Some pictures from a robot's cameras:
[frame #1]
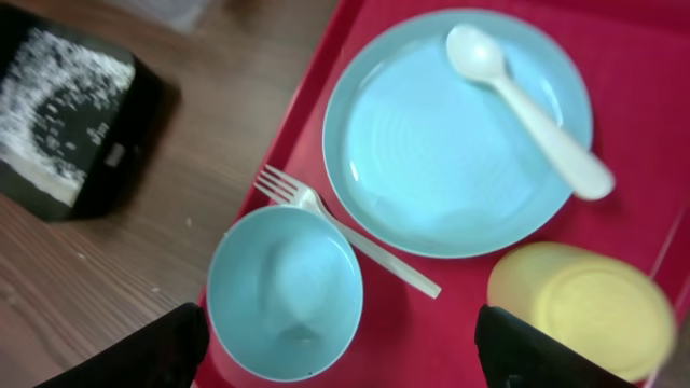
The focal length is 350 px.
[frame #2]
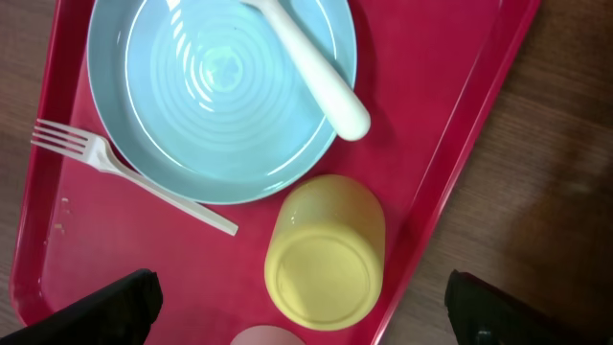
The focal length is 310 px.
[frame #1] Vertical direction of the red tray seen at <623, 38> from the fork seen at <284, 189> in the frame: up
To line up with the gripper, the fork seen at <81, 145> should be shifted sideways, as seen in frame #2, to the right.
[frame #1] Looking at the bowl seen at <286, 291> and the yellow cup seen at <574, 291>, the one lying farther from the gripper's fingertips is the bowl.
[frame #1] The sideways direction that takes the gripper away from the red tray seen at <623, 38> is left.
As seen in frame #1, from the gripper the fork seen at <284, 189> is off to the left.
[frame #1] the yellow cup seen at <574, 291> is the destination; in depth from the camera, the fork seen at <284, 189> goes closer
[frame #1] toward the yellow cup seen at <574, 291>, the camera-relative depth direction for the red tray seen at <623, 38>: closer
